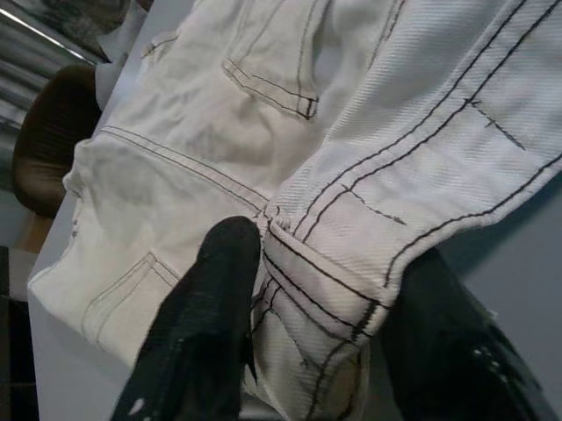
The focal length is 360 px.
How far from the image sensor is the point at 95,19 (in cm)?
131.3

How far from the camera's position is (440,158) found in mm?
99

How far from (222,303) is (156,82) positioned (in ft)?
0.927

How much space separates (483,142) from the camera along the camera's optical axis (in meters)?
0.095

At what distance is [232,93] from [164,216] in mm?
115

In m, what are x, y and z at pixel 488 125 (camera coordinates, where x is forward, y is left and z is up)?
(0.095, -0.055, 0.023)

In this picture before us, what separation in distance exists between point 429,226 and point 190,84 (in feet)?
0.797

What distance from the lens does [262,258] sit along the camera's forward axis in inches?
3.65

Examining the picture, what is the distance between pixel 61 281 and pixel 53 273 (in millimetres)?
45

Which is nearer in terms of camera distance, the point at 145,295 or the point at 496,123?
the point at 496,123

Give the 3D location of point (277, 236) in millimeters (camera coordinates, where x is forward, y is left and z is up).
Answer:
(90, 1, -6)

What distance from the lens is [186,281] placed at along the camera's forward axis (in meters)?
0.070

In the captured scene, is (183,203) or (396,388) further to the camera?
(183,203)

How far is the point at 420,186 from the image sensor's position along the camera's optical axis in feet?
0.305

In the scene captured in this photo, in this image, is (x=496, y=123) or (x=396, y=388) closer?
(x=396, y=388)

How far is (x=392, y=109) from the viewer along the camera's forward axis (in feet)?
0.379

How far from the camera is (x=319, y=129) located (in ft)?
0.499

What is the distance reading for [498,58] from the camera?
0.304ft

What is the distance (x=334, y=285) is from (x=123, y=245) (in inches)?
11.83

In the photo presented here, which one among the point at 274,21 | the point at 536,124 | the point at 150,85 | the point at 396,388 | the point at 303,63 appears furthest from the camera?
the point at 150,85

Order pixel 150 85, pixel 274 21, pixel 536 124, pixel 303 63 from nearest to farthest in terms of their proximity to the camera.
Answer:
pixel 536 124
pixel 303 63
pixel 274 21
pixel 150 85

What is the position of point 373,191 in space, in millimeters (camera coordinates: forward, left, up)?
(90, -23, 5)

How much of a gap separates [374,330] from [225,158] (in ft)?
0.558
